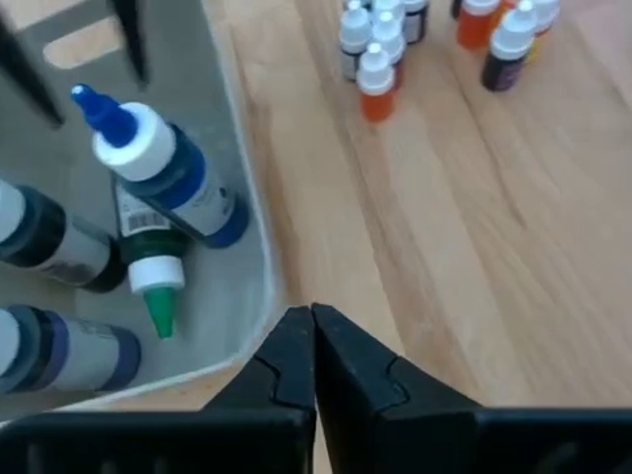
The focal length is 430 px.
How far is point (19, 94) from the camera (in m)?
0.259
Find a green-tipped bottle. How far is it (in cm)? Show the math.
Pixel: (153, 242)
Edges: (126, 262), (183, 256)
Size in pixels = sqrt((183 - 126)^2 + (262 - 256)^2) = 57 px
Real size ≈ 2.9 cm
Depth = focal length * real size / size in pixels = 430 * 2.9 / 57 = 21.9 cm
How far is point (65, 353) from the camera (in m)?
0.177
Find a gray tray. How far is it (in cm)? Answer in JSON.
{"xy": [7, 144], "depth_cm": 25.5}
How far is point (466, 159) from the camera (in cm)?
22.3
